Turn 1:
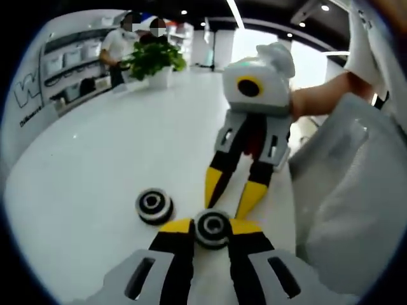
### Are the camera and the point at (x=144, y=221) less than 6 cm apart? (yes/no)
No

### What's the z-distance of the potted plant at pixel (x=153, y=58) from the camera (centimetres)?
51 cm

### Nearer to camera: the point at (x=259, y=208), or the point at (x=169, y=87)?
The point at (x=259, y=208)

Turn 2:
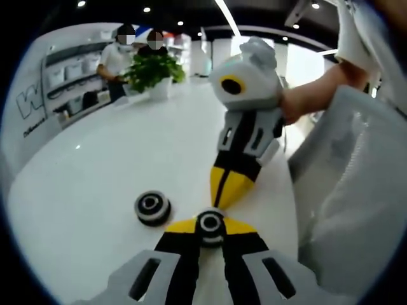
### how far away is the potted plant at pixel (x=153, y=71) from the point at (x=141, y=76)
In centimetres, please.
7 cm

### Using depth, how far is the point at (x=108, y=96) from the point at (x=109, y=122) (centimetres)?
209 cm

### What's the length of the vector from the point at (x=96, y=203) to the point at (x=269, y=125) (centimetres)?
26 cm

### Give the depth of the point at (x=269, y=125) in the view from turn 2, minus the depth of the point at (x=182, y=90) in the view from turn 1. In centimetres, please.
-50 cm

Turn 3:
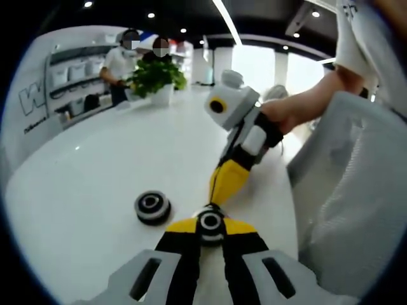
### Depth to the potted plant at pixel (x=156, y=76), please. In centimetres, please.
59 cm

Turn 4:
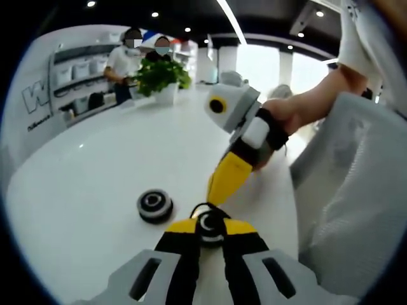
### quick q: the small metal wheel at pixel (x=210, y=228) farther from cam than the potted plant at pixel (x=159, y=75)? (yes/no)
No

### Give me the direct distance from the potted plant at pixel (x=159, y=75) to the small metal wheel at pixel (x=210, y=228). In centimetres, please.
74 cm

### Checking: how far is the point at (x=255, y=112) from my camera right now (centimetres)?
16 cm

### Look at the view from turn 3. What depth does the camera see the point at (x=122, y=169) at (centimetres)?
21 cm

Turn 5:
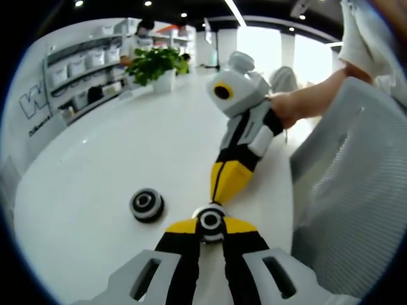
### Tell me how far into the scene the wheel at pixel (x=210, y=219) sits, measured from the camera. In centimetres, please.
12 cm

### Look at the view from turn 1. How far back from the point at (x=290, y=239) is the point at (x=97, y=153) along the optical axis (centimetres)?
10 cm

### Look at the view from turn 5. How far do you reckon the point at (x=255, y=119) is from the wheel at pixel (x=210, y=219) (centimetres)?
12 cm

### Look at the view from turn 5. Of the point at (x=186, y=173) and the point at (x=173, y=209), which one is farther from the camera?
The point at (x=186, y=173)

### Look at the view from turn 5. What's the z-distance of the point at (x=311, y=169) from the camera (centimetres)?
17 cm

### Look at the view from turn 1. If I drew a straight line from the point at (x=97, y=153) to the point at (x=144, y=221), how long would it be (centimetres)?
20 cm

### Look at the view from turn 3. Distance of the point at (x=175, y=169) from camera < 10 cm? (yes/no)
No

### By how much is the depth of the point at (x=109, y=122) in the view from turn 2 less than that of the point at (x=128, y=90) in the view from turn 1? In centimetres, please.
29 cm

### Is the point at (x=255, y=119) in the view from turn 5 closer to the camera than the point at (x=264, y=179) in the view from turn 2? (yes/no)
Yes

